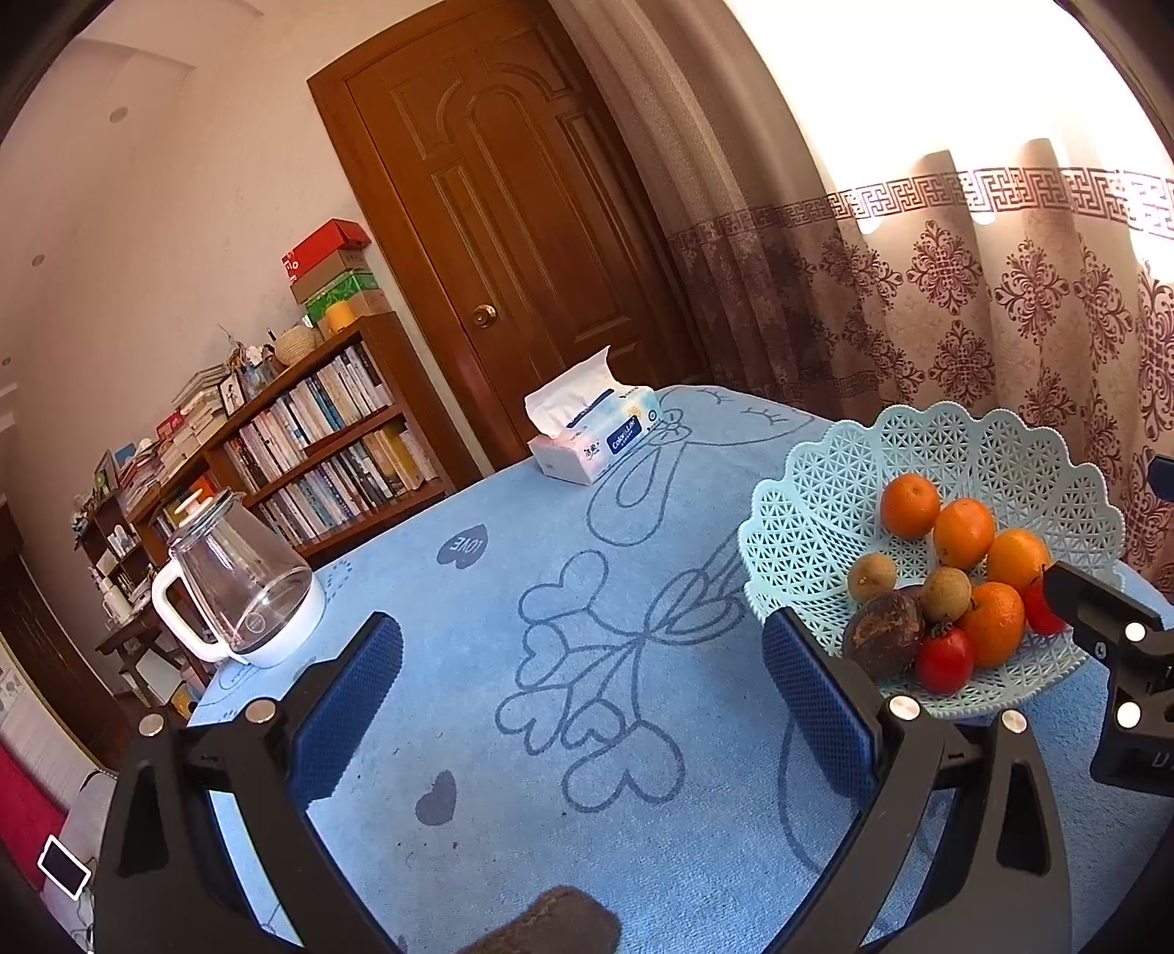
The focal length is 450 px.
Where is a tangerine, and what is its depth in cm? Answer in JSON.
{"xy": [910, 501], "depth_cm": 20.7}
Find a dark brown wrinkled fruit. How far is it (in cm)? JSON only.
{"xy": [882, 637], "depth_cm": 14.4}
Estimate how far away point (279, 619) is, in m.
0.399
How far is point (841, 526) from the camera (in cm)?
24.6
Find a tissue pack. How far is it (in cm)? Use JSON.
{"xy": [593, 419], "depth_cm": 46.7}
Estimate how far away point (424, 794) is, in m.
0.211
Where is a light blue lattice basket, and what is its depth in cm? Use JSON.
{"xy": [808, 525], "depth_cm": 24.6}
